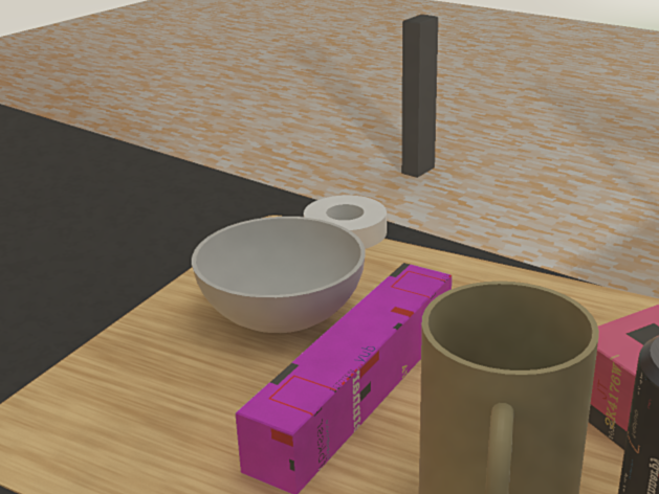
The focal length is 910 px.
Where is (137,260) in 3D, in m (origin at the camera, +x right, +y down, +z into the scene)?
(-0.155, 0.011, 0.741)

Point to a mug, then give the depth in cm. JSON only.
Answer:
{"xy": [504, 404], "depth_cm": 40.4}

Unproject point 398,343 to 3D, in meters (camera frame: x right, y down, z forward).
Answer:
(0.043, 0.060, 0.562)

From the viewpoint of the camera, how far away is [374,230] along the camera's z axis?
2.434 ft

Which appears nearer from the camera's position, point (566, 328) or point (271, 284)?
point (566, 328)

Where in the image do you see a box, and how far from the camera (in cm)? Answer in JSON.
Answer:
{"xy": [336, 382], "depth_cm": 50.9}

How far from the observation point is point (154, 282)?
2.322ft

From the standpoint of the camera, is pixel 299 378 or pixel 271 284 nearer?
pixel 299 378

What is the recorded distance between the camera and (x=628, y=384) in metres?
0.496

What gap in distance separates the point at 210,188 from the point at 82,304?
0.720ft

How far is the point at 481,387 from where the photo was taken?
40.7 centimetres

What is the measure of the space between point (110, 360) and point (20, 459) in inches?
4.06

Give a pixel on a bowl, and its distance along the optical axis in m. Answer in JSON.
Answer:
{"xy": [279, 270], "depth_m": 0.690}

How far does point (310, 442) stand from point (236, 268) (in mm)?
218

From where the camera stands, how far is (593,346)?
0.416 meters

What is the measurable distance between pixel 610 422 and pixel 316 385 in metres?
0.169

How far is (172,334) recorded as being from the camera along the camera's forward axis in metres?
0.638

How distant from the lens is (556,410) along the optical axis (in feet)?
1.351

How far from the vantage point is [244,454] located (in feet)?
1.636
